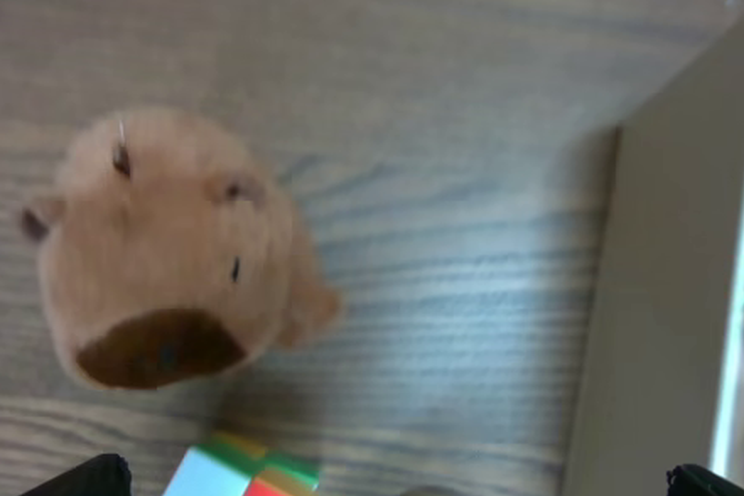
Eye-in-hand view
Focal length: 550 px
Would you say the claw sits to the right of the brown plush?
yes
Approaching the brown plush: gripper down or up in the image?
up
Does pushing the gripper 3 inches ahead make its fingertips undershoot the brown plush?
no
